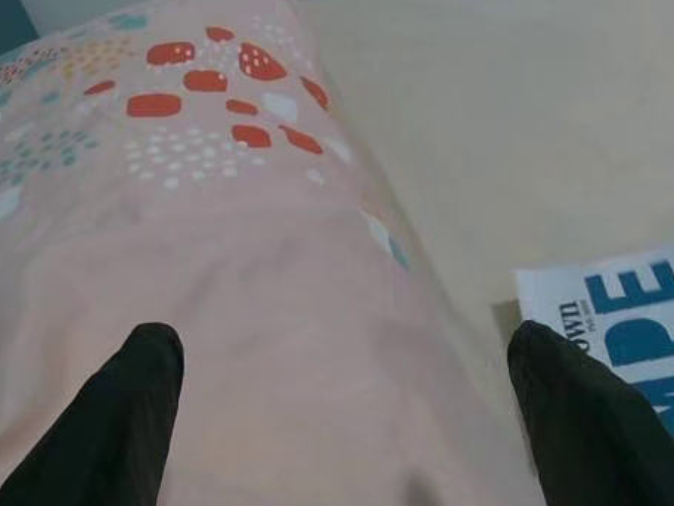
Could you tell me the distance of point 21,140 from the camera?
0.301m

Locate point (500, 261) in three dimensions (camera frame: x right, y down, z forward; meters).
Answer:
(0.094, 0.005, 0.354)

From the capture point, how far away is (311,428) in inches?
6.56

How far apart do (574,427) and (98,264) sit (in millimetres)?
167

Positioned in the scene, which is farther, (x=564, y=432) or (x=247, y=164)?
(x=247, y=164)

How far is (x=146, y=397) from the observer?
86 mm

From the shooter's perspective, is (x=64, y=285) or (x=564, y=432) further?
(x=64, y=285)

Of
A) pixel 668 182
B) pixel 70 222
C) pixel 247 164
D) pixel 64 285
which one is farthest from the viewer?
pixel 668 182

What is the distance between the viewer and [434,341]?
0.788 feet

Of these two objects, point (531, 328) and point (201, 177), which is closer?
point (531, 328)

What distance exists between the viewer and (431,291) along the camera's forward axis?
347 mm

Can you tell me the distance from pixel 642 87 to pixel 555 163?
11.6cm

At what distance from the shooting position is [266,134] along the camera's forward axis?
0.297 m

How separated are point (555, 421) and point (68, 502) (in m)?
0.068

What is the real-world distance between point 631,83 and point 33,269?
17.68 inches

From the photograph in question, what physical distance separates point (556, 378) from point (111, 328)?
13.6cm

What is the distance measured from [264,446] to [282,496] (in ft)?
0.047

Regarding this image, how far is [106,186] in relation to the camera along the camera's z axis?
246 millimetres

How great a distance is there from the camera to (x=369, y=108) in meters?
0.533

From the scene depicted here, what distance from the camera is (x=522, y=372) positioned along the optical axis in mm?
105

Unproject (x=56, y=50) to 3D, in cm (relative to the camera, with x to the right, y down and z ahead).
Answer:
(-19.7, -14.2, 40.6)

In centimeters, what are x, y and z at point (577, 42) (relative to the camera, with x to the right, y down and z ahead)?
(21.4, -18.8, 54.4)

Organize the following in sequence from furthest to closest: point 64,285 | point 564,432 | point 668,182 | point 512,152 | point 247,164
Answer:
point 512,152 > point 668,182 > point 247,164 > point 64,285 > point 564,432
